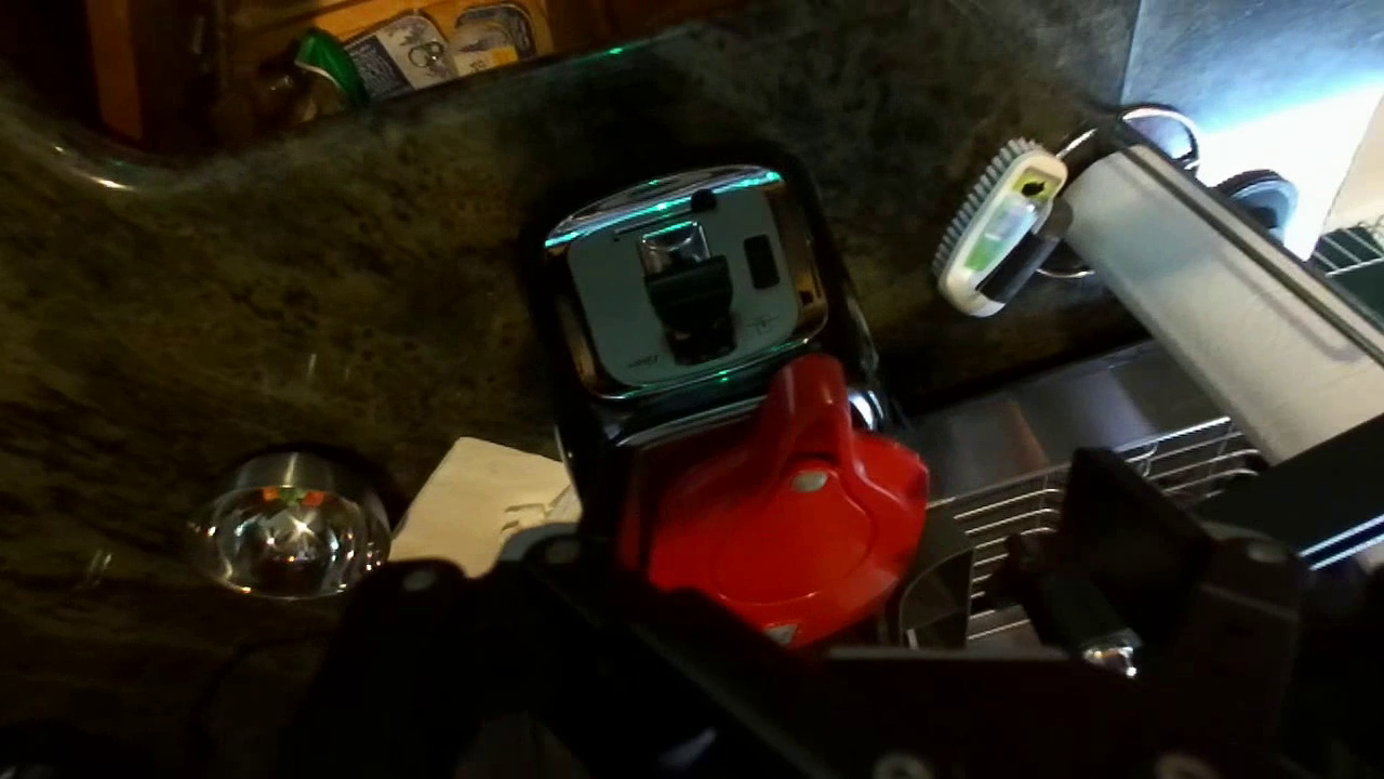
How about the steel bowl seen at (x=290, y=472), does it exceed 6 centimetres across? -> Yes.
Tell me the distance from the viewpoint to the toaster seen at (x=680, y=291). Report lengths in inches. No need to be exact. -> That's 13 inches.
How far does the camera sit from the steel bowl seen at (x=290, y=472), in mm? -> Its depth is about 511 millimetres.
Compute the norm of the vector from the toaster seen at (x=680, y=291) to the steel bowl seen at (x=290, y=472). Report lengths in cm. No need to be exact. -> About 32 centimetres apart.
